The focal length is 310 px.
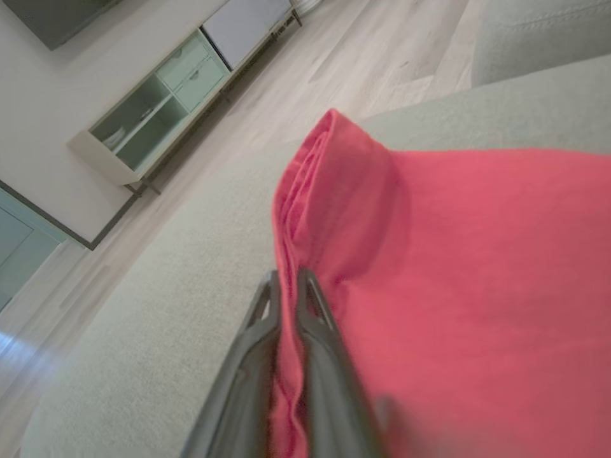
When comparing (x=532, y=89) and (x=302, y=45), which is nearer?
(x=532, y=89)

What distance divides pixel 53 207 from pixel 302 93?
157.6 centimetres

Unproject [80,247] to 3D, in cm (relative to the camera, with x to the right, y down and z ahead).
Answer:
(-165.0, 12.9, 217.4)

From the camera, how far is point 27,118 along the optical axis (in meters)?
1.645

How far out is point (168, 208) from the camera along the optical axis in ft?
5.427

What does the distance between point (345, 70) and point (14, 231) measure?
248.0cm

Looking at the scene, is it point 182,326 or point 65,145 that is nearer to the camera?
point 182,326

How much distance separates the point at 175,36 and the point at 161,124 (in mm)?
730

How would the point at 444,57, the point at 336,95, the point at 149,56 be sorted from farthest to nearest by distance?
the point at 149,56, the point at 336,95, the point at 444,57

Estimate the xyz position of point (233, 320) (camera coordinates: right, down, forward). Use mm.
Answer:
(-51, 65, 216)

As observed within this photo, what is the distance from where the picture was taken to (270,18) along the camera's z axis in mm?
2468

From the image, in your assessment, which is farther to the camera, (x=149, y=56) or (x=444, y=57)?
(x=149, y=56)

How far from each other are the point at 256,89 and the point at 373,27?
864 mm

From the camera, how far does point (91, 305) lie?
4.526 feet

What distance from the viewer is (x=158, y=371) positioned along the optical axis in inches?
8.94

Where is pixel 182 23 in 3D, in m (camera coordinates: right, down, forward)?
(-0.875, -1.460, 2.254)

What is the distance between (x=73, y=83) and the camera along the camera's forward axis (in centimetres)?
179.4

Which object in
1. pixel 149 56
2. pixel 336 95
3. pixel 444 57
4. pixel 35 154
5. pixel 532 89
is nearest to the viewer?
pixel 532 89

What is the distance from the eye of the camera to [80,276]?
5.782 feet

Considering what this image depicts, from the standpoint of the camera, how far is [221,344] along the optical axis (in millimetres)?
207

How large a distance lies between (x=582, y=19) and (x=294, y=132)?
43.74 inches

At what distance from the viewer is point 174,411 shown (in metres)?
0.192

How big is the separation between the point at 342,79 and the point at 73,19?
1595 millimetres
